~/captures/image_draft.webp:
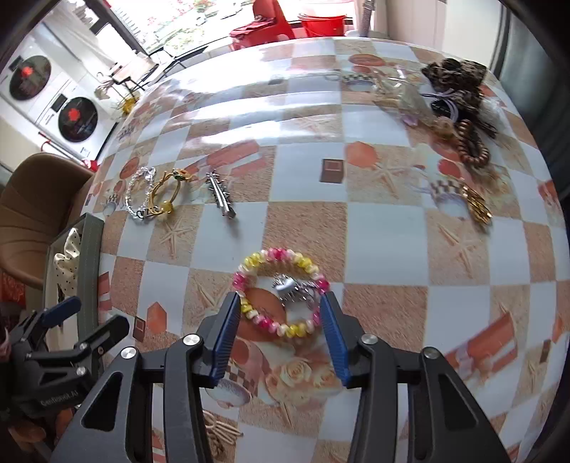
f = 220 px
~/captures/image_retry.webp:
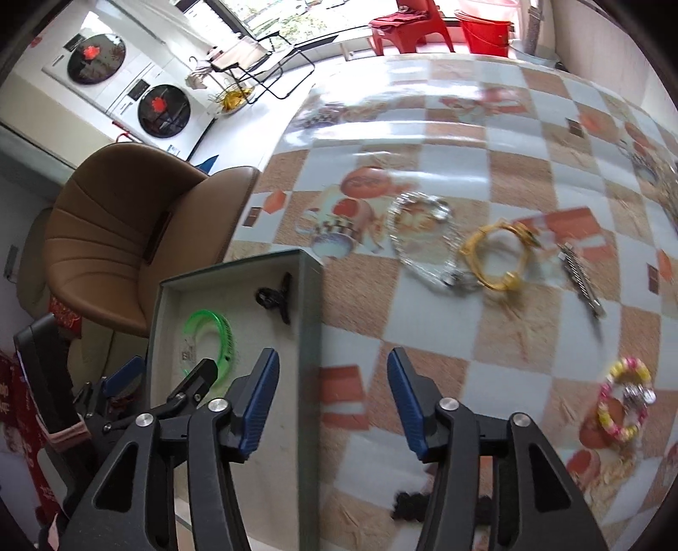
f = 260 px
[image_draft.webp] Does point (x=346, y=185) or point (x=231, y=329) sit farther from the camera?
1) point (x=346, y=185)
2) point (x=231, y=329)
1
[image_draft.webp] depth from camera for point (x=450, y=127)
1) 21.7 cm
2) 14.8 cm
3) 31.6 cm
2
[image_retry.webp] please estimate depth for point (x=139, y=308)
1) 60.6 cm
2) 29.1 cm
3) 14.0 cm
1
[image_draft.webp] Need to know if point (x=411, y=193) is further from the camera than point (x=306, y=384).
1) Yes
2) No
1
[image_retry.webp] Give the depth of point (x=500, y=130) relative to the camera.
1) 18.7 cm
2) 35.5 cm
1
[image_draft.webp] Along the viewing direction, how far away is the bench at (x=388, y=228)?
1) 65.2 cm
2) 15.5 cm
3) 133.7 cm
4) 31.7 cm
2
